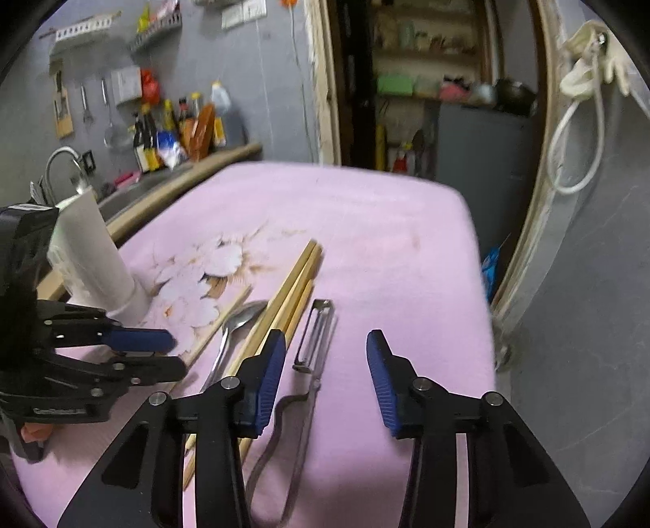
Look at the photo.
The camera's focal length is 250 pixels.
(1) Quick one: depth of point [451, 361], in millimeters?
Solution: 134
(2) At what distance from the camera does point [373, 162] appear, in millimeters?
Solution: 1458
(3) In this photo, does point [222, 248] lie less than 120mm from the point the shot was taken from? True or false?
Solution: false
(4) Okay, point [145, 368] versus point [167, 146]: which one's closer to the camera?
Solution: point [145, 368]
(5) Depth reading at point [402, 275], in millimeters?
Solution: 200
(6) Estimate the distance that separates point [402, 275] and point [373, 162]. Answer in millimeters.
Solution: 1458
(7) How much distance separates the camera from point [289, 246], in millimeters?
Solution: 255
